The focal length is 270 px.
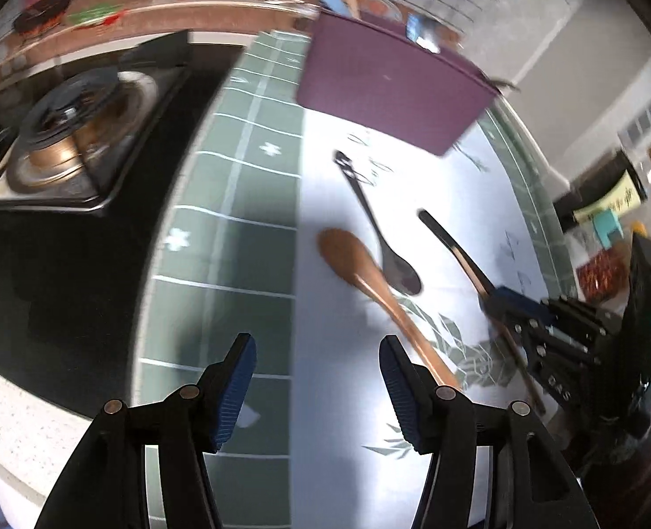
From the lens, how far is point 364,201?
8.17 inches

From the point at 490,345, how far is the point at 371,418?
0.402 feet

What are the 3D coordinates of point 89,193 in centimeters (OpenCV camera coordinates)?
(-16.2, -5.0, 13.0)

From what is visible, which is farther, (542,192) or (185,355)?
(542,192)

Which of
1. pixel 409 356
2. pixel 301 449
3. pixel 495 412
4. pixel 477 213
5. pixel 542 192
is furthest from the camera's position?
pixel 542 192

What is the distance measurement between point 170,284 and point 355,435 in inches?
5.42

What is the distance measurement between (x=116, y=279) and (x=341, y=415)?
0.508 feet

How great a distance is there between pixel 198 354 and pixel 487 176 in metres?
0.364

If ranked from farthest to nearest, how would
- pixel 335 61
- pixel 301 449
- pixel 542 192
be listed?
pixel 542 192 → pixel 335 61 → pixel 301 449

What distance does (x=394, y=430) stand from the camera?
143 millimetres

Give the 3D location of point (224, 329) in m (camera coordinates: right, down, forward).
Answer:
(-0.055, 0.036, 0.139)

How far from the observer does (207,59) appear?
0.232m

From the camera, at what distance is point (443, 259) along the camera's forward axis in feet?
0.685

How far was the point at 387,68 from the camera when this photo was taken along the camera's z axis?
186mm

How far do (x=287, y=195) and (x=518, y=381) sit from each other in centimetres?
25.7

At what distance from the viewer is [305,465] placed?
4.76 inches

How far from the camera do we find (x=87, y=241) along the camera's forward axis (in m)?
0.125

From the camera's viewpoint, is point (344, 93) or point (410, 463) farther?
point (344, 93)

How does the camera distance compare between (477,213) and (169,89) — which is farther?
(477,213)

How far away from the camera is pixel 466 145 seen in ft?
1.024

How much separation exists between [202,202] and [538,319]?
0.254 metres

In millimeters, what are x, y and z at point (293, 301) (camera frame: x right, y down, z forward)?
(-19, 22, 158)

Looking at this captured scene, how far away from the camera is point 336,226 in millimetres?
190
